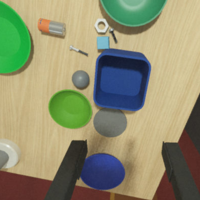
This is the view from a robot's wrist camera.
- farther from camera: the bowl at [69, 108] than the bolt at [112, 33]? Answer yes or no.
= Yes
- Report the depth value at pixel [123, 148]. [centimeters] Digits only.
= 48.8
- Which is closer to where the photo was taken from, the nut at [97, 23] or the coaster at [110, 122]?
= nut
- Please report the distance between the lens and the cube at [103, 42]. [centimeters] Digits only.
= 36.2
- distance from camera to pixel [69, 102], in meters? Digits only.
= 0.450
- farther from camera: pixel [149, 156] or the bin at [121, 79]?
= pixel [149, 156]
